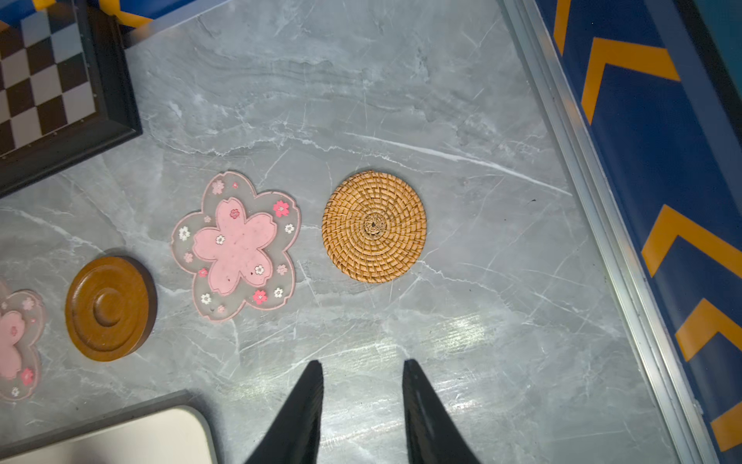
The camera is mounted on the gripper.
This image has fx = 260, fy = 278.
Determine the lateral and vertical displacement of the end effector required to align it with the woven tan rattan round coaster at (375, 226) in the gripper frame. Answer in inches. right 0.6 in, down 1.4 in
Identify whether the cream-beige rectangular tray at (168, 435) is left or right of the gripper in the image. left
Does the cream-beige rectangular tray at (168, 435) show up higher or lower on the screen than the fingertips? lower
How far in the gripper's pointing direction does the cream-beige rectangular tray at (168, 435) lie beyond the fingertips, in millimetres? 95 mm
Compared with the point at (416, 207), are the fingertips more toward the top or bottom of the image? bottom
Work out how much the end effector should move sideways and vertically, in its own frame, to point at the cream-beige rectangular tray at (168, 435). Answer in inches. left 8.1 in, down 9.1 in
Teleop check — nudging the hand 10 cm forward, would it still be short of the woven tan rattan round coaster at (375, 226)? yes
